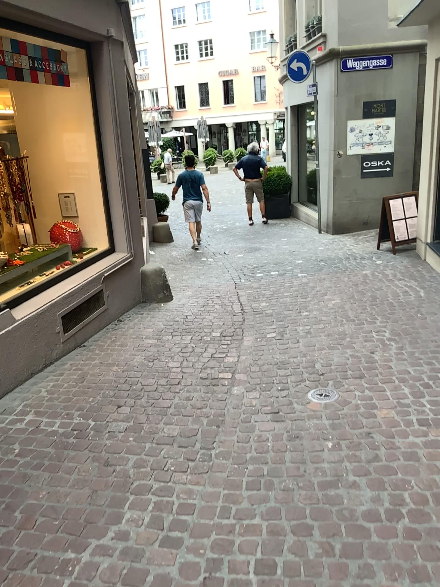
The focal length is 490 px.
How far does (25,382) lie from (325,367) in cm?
226

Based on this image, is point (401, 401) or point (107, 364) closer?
point (401, 401)

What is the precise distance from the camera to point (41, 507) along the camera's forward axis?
7.66 feet

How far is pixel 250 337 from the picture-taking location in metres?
4.50

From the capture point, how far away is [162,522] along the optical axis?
221 centimetres

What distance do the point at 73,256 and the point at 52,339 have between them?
47.0 inches

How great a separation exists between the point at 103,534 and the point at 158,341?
2402 mm

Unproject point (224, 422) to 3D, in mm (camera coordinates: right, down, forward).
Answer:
(35, 844, 3061)

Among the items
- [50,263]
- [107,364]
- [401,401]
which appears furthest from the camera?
[50,263]

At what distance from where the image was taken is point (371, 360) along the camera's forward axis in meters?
3.82

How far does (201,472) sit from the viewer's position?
8.41 ft

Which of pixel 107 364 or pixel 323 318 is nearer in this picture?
pixel 107 364

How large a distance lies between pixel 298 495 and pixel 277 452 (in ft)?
1.25

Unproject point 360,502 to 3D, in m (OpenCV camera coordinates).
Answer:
(0.65, 0.99, 2.26)

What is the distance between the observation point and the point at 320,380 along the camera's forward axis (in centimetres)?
354

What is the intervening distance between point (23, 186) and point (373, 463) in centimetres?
395

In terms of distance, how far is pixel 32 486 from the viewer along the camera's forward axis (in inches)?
97.7

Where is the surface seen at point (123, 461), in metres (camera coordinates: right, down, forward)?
(-0.52, 0.95, 2.67)

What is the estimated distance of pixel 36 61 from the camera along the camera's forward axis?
3.93 metres

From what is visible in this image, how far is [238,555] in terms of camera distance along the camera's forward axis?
2.01 m

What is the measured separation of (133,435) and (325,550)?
4.37 feet

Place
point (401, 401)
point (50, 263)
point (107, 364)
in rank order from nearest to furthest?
point (401, 401), point (107, 364), point (50, 263)
